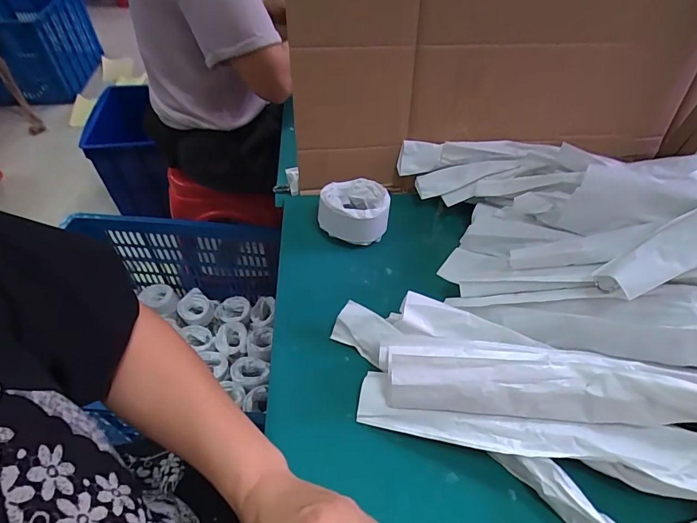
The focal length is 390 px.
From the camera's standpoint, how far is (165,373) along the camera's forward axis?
1.033ft

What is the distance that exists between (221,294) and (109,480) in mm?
1045

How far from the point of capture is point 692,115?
22.35 inches

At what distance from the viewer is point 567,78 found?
1.863 feet

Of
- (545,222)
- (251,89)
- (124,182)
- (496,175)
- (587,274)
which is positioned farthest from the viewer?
(124,182)

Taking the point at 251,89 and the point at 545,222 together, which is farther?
the point at 251,89

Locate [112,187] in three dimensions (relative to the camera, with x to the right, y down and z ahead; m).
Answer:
(-0.922, -0.290, 1.510)

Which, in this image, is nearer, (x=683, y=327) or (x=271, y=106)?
(x=683, y=327)

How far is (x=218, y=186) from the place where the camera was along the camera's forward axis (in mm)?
1049

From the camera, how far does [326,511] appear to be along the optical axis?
0.830 ft

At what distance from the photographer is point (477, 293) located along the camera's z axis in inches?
17.75

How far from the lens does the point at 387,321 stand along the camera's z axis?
0.420 meters

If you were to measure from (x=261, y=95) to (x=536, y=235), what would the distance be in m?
0.570

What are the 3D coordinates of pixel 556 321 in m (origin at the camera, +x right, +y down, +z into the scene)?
(0.213, 0.061, 0.397)

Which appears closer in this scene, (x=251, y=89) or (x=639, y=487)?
(x=639, y=487)

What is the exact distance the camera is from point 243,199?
1036 mm

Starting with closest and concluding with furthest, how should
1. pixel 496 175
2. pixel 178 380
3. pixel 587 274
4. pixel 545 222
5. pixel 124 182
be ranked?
pixel 178 380 < pixel 587 274 < pixel 545 222 < pixel 496 175 < pixel 124 182

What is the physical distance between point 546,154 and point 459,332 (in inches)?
11.83

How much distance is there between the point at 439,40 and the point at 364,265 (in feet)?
0.978

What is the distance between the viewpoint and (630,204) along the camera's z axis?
41.6cm

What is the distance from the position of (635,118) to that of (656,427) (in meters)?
0.486

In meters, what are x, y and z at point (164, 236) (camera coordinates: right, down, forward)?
(-0.511, -0.070, 1.071)

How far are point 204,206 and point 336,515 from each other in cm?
95.5
